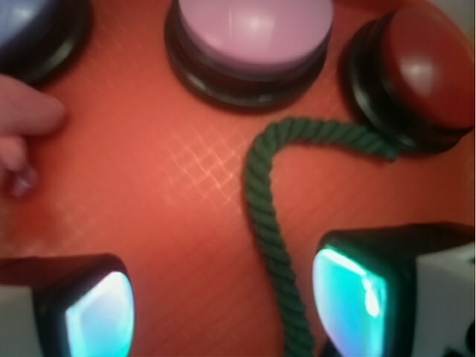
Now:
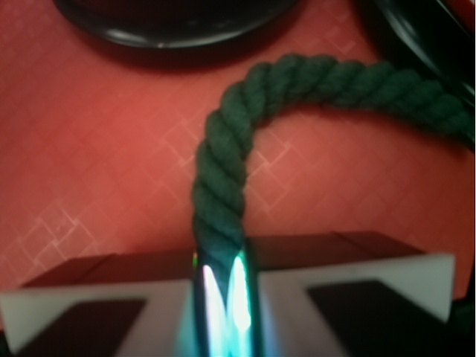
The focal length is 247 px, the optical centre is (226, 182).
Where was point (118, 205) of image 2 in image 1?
[203, 188]
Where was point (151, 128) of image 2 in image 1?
[224, 145]
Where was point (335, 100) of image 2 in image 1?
[326, 138]
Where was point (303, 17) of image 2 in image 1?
[310, 89]
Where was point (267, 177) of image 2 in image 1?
[288, 177]
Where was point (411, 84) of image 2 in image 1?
[366, 132]
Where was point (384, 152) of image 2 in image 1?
[350, 168]
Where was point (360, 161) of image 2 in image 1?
[337, 172]
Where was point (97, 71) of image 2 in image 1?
[192, 109]
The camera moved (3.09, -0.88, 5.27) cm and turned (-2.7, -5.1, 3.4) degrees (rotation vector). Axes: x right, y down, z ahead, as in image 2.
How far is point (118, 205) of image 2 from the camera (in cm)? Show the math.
In image 1: (203, 188)
Lens distortion: small
Without the rotation = (203, 188) rotated by (2.7, 5.1, -3.4) degrees = (225, 177)
Disparity in x = 225 − 118 = 107 px
Pixels from centre = 225 − 226 = -1 px
Depth = (focal length × move right − pixels from centre × move ahead) / disparity = (247 × 3.09 − (-1) × 5.27) / 107 = (763.23 − (-5.27)) / 107 = 768.5 / 107 = 7.2 cm
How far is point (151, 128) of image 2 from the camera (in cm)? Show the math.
In image 1: (224, 145)
Lens distortion: small
Without the rotation = (224, 145) rotated by (2.7, 5.1, -3.4) degrees = (244, 132)
Disparity in x = 244 − 151 = 93 px
Pixels from centre = 244 − 226 = 18 px
Depth = (focal length × move right − pixels from centre × move ahead) / disparity = (247 × 3.09 − 18 × 5.27) / 93 = (763.23 − 94.86) / 93 = 668.37 / 93 = 7.2 cm
